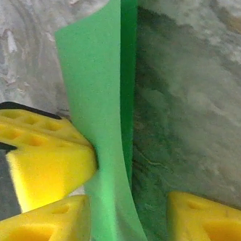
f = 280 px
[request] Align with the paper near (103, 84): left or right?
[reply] Pretty sure it's left.
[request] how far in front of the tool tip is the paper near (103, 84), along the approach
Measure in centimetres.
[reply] 4.2 cm along the approach axis.
